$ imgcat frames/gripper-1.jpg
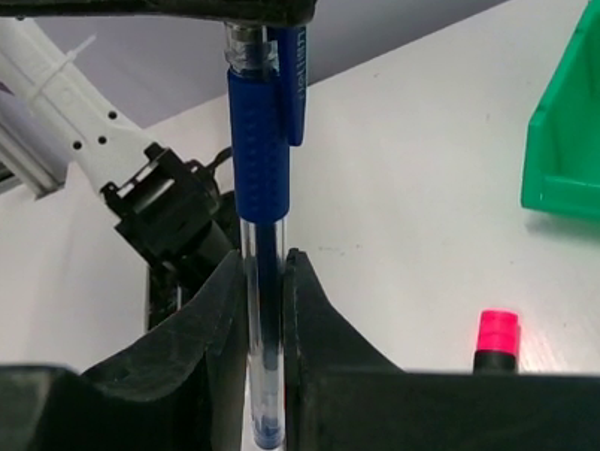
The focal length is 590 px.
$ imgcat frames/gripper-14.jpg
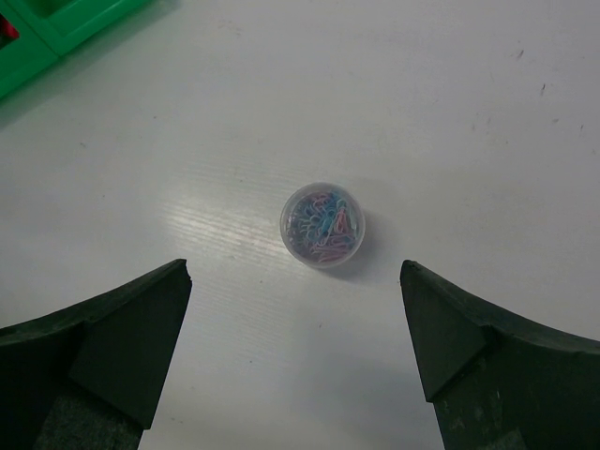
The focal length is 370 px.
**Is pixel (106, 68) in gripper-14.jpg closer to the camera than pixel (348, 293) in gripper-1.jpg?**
yes

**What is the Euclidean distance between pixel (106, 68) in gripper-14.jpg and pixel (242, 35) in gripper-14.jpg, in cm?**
~14.3 cm

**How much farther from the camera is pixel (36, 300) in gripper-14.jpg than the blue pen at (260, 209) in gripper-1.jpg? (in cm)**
21.9 cm

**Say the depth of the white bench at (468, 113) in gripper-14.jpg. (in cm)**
~30.6 cm

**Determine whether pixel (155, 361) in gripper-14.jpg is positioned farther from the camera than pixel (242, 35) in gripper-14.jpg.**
no

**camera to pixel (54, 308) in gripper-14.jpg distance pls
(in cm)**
~32.5 cm

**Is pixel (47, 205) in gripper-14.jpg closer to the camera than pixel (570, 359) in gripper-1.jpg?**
yes

